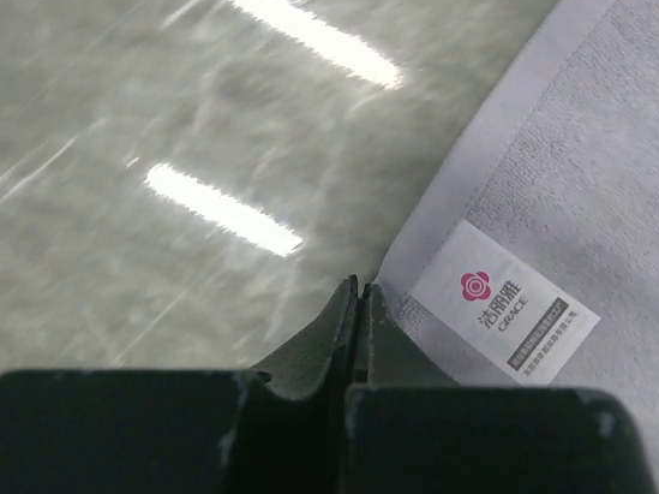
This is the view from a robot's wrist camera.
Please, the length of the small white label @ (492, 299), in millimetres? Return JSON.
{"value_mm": 58}
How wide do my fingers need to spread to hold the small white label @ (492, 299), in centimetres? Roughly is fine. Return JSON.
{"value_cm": 3}
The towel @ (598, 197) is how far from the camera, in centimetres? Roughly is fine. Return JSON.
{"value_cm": 16}
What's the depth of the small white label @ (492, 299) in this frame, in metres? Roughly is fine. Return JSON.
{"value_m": 0.16}
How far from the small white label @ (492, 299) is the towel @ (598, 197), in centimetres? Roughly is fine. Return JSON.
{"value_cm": 5}
